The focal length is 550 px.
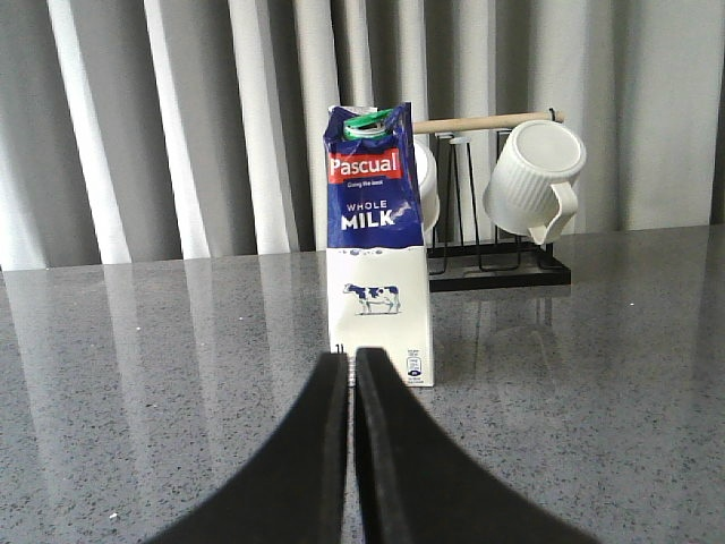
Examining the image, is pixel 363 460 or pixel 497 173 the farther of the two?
pixel 497 173

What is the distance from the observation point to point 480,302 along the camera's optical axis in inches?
22.25

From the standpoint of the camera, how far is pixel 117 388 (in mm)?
445

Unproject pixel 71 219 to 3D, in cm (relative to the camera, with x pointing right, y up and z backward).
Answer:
(-43.0, 4.1, -82.6)

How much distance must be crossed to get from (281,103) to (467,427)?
0.537m

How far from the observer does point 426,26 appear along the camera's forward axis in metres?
0.730

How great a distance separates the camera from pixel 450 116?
2.515 feet

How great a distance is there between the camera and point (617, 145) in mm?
800

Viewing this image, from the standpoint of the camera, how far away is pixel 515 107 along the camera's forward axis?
781mm

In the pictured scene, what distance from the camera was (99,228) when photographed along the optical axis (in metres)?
0.793

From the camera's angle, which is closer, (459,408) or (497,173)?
(459,408)

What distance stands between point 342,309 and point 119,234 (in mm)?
520

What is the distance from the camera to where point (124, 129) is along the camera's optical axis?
0.766 metres

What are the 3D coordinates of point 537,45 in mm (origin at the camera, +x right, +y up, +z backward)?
(228, 264, -733)

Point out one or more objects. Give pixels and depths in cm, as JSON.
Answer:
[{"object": "milk", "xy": [380, 251], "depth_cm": 37.4}]

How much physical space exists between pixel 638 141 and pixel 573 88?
133 mm
